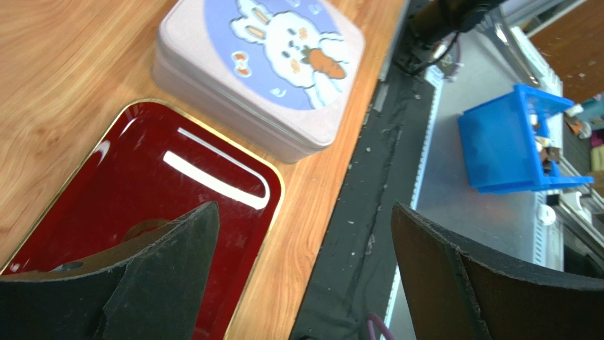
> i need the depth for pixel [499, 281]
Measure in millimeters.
Close to 66 millimeters.
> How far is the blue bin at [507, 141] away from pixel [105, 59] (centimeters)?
Just about 53.1 centimeters.
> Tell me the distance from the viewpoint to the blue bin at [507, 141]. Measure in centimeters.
It's 46.8 centimeters away.
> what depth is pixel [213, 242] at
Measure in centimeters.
Somewhere near 14.1 centimeters.
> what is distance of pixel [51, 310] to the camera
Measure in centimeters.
Pixel [51, 310] sits about 5.2 centimeters away.
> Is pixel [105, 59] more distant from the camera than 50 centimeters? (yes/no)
no
